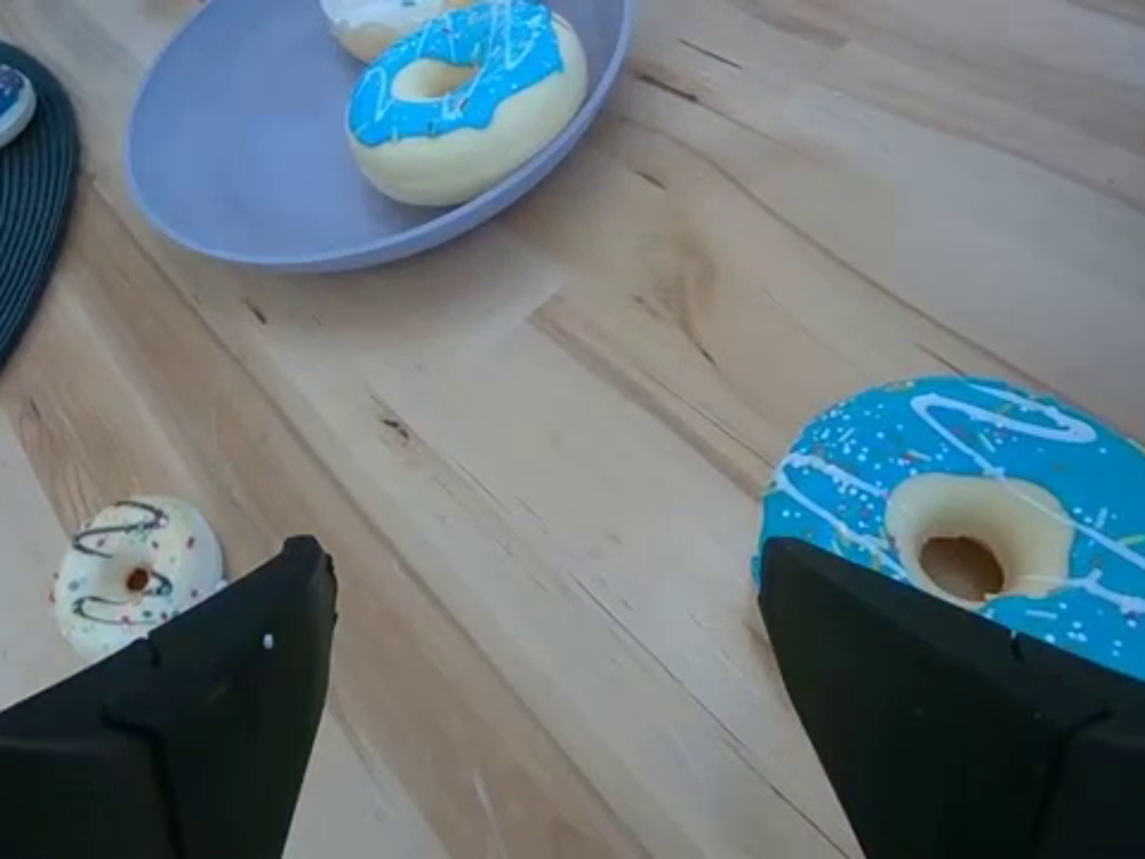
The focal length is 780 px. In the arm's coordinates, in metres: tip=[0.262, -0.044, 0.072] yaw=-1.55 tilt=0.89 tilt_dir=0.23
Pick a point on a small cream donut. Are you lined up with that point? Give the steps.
Small cream donut: pixel (144, 573)
Spot straight below the gripper: (610, 689)
Error right in the image ~ -0.126 m
Error up in the image ~ 0.034 m
Image right, in the arm's axes = (cos(yaw), sin(yaw)) = (cos(-1.55), sin(-1.55)) = (0.021, -1.000)
Image up, in the arm's axes = (-sin(yaw), cos(yaw)) = (1.000, 0.021)
Move = error right * image right + error up * image up = -0.126 * (0.021, -1.000) + 0.034 * (1.000, 0.021) = (0.031, 0.127) m
New position = tip + move = (0.262, -0.044) + (0.031, 0.127) = (0.293, 0.083) m
Distance to move = sqrt(0.031**2 + 0.127**2) = 0.131 m
Lined up (within 0.02 m)? 0.131 >= 0.02, so no
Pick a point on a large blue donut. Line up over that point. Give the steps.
Large blue donut: pixel (1000, 538)
Spot straight below the gripper: (610, 689)
Error right in the image ~ 0.083 m
Error up in the image ~ 0.022 m
Image right, in the arm's axes = (cos(yaw), sin(yaw)) = (cos(-1.55), sin(-1.55)) = (0.021, -1.000)
Image up, in the arm's axes = (-sin(yaw), cos(yaw)) = (1.000, 0.021)
Move = error right * image right + error up * image up = 0.083 * (0.021, -1.000) + 0.022 * (1.000, 0.021) = (0.024, -0.083) m
New position = tip + move = (0.262, -0.044) + (0.024, -0.083) = (0.286, -0.127) m
Distance to move = sqrt(0.024**2 + (-0.083)**2) = 0.086 m
Lined up before the move (within 0.02 m)? 0.086 >= 0.02, so no
